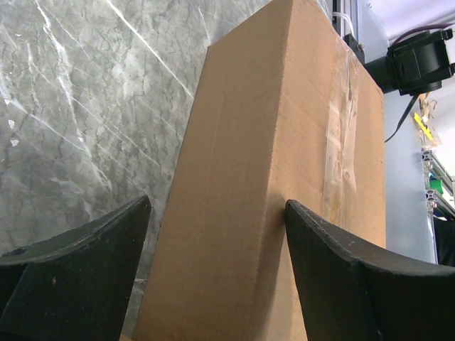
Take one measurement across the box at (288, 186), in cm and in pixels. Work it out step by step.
Actual size ≈ 18.5 cm
Edges: (179, 159), (384, 211)
Size in the image = sqrt((384 - 179)^2 + (211 - 159)^2) = 211 px
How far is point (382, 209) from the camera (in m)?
0.245
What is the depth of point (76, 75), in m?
0.187
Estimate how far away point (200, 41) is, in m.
0.270
